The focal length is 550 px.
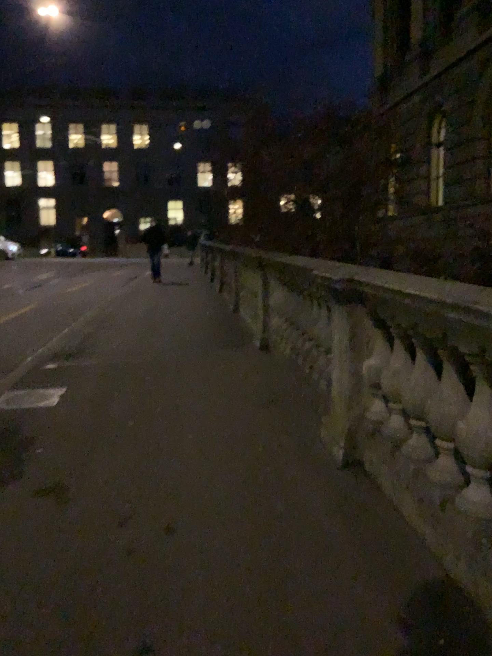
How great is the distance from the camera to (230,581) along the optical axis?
6.78ft

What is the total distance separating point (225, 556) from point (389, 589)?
2.14 ft

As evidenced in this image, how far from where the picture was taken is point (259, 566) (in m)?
2.15

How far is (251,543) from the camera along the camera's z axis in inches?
91.0

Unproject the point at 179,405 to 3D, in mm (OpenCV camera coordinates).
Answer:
(-508, 652, 4262)

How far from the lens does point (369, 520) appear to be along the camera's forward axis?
2438 millimetres

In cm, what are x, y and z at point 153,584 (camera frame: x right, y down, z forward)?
(-34, 99, 207)

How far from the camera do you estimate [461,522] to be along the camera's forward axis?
6.56 ft

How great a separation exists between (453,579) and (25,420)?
125 inches

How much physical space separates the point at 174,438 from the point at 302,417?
0.90m

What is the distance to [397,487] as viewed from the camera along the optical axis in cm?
249

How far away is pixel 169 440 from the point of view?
3541 millimetres

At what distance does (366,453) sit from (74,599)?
1.60 m

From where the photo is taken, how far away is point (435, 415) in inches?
88.7

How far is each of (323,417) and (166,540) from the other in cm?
144

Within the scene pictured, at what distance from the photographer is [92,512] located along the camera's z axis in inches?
104

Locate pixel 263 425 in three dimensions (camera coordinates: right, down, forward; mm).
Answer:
(129, 711, 3736)
